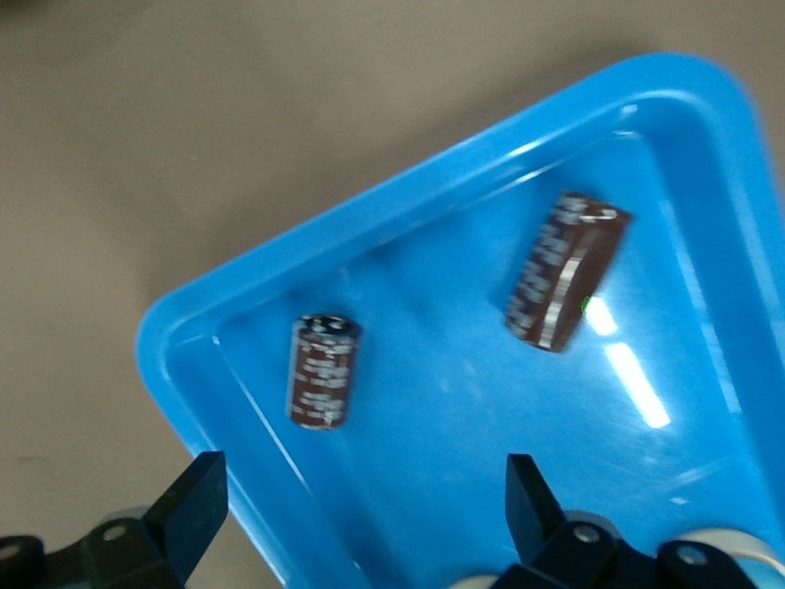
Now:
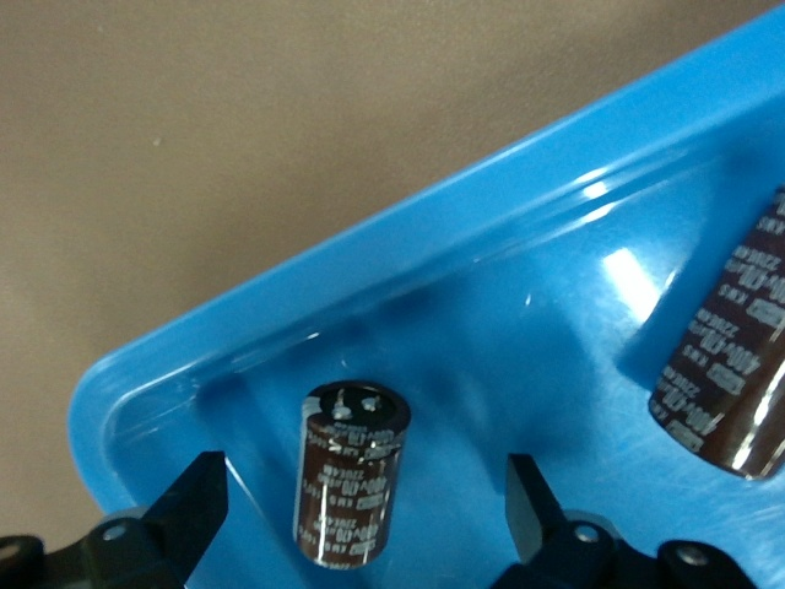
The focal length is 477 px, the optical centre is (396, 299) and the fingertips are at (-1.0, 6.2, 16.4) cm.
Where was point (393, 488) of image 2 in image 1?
[353, 377]
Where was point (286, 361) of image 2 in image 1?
[281, 302]
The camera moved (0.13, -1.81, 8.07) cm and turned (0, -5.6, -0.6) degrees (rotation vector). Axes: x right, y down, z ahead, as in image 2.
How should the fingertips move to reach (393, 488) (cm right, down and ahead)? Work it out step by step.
Same point in image 1: (353, 377)
Lens distortion: small
Without the rotation = (353, 377) rotated by (0, 5.6, 0.6) degrees = (399, 376)
Disparity in y = 376 - 488 = -112 px
Pixels from centre = 376 - 299 = 77 px
Depth = (focal length * move down - pixels from centre * move ahead) / disparity = (477 * (-1.81) - 77 * 8.07) / (-112) = (-863.37 - 621.39) / (-112) = -1484.76 / (-112) = 13.3 cm
Right of the camera = (x - centre x) * depth / focal length = (393 - 396) * 13.3 / 477 = -0.1 cm
Down from the camera = (y - centre y) * depth / focal length = (488 - 299) * 13.3 / 477 = 5.3 cm
From the fingertips = (right, down, depth) - fingertips = (-0.1, 5.3, 13.3) - (-1.0, 6.2, 16.4) = (0.9, -0.9, -3.1) cm
Between the fingers? maybe
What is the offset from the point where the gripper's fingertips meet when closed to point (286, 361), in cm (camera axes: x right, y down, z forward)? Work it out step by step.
Same point in image 1: (281, 302)
Lens distortion: small
Without the rotation = (281, 302) rotated by (0, 5.6, 0.6) degrees = (329, 301)
Disparity in y = 301 - 361 = -60 px
Pixels from centre = 301 - 299 = 2 px
Depth = (focal length * move down - pixels from centre * move ahead) / disparity = (477 * (-1.81) - 2 * 8.07) / (-60) = (-863.37 - 16.14) / (-60) = -879.51 / (-60) = 14.7 cm
Right of the camera = (x - centre x) * depth / focal length = (286 - 396) * 14.7 / 477 = -3.4 cm
Down from the camera = (y - centre y) * depth / focal length = (361 - 299) * 14.7 / 477 = 1.9 cm
From the fingertips = (right, down, depth) - fingertips = (-3.4, 1.9, 14.7) - (-1.0, 6.2, 16.4) = (-2.4, -4.3, -1.7) cm
Between the fingers? no
